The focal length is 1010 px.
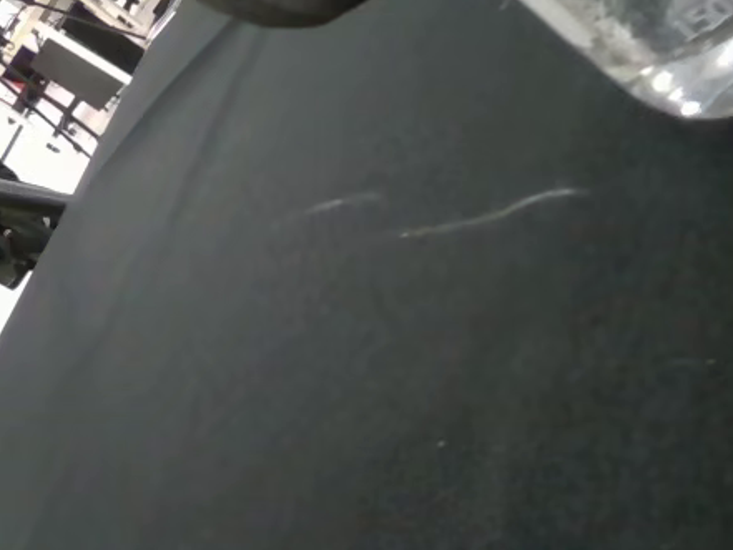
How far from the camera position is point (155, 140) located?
0.53 m

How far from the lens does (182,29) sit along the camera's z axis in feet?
2.15

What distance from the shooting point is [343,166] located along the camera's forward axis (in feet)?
0.92

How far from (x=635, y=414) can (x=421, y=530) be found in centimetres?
4.3

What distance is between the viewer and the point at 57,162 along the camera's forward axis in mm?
5475

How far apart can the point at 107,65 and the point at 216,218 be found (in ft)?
17.96

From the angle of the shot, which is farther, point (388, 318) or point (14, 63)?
point (14, 63)

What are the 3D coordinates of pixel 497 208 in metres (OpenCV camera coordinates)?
(0.025, -0.013, 0.198)

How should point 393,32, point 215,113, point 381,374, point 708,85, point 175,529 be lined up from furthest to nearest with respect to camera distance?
point 215,113 > point 393,32 > point 175,529 > point 381,374 > point 708,85

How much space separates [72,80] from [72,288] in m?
5.38

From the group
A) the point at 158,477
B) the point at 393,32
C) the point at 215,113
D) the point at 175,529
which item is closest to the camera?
the point at 175,529

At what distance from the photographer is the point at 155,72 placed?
65.6cm

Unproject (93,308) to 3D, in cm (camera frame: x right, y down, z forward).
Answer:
(-11.9, 1.5, 44.4)

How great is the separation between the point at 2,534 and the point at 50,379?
0.09m

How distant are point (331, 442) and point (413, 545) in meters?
0.04

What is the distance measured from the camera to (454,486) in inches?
6.36

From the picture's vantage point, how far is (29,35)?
18.316ft

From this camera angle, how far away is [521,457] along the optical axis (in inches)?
5.97

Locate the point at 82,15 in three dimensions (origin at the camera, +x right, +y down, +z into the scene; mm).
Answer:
(-1565, -1429, 5669)

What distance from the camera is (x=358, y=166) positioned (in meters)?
0.27

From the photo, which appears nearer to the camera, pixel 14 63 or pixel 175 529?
pixel 175 529

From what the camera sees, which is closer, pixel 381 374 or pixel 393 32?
pixel 381 374

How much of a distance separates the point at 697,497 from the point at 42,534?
25.9 centimetres
